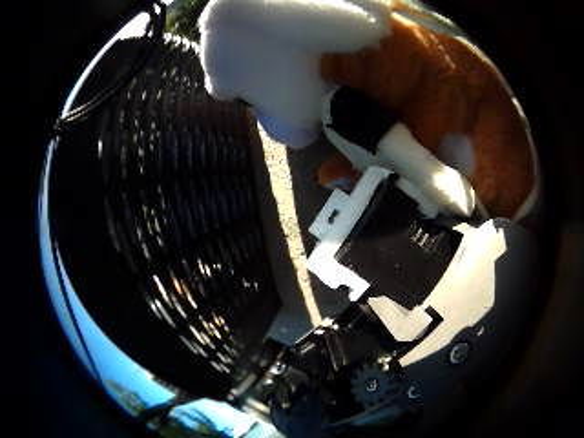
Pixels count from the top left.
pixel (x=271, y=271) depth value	137mm
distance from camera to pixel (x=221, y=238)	82mm
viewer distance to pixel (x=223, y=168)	82mm
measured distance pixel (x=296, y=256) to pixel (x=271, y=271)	34mm
